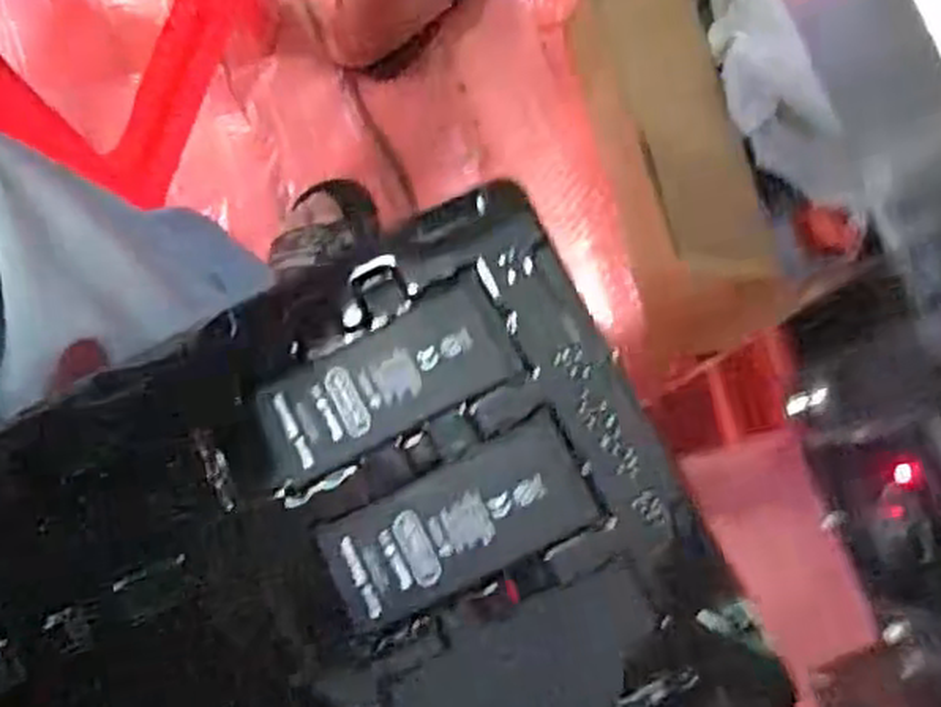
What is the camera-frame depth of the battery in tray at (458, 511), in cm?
33.5
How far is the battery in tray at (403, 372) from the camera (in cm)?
34.2
